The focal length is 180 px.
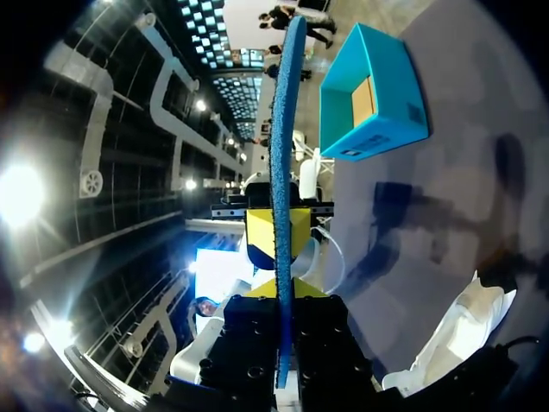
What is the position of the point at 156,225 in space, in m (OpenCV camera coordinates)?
(-3.662, 0.578, 4.754)

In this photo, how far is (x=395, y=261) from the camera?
0.356 m

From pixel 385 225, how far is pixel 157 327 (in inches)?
261.44

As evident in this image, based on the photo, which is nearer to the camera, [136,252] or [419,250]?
[419,250]

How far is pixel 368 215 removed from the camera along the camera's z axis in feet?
1.692

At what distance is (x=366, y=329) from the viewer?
0.412 meters

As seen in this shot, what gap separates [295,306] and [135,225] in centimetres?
550.6

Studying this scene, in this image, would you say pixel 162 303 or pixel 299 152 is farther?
pixel 162 303

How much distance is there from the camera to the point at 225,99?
6659mm

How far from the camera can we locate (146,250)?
13.957 ft

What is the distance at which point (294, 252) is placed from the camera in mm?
114

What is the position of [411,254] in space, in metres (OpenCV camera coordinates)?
(0.297, 0.104, 0.304)

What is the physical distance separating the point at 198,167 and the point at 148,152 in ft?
8.184

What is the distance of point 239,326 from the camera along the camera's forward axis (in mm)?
67

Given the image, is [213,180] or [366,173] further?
[213,180]

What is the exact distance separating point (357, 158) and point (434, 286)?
18.21 inches

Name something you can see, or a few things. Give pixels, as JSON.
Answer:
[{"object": "insole", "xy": [288, 111]}]

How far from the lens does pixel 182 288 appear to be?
559.6 centimetres
